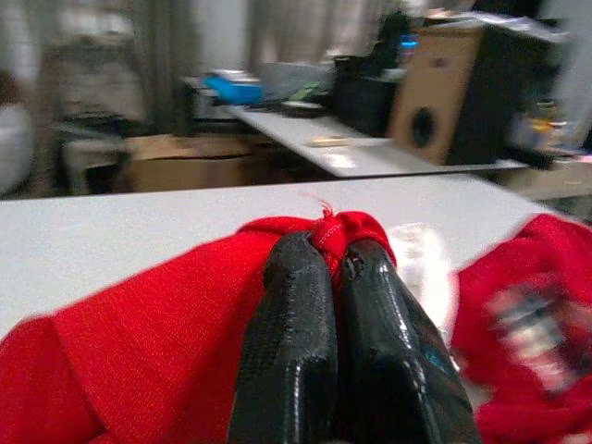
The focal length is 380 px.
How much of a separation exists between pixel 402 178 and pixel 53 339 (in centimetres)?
82.6

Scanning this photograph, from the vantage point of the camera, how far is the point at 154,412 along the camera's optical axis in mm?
93

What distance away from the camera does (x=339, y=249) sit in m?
0.083

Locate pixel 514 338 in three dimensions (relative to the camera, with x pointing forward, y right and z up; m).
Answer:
(0.293, 0.168, -0.090)

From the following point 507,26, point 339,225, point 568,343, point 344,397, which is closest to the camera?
point 344,397

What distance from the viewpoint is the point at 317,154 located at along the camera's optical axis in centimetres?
94.6

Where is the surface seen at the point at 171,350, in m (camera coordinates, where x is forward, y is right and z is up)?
(0.097, -0.033, -0.033)

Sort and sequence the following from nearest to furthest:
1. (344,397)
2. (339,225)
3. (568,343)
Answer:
(344,397)
(339,225)
(568,343)

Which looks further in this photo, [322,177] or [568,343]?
[322,177]

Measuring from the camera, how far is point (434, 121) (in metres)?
1.008

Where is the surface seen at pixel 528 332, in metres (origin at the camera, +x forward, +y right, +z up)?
(0.294, 0.179, -0.086)

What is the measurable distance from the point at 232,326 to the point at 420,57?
1095 millimetres

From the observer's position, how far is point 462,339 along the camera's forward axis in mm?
325

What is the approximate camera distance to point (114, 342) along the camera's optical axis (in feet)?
0.331

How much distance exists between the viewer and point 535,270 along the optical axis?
12.98 inches

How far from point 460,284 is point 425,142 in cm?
75.9

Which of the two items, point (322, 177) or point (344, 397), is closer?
point (344, 397)

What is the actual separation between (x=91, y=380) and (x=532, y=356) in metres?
0.301

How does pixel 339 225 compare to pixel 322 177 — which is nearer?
pixel 339 225

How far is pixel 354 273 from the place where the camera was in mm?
74

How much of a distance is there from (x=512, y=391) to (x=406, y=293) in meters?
0.273

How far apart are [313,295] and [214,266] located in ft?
0.156

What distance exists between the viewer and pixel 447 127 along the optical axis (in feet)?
3.185
